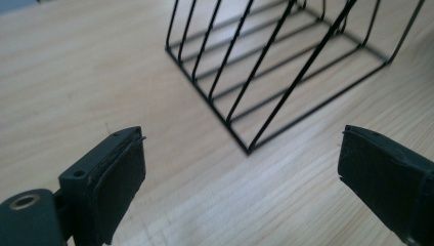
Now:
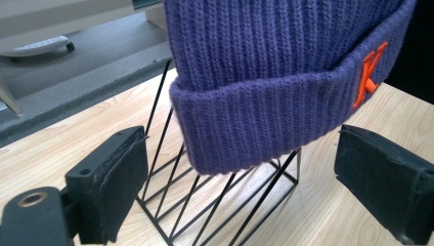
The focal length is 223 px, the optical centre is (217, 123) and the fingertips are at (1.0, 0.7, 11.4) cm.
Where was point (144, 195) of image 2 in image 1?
[180, 55]
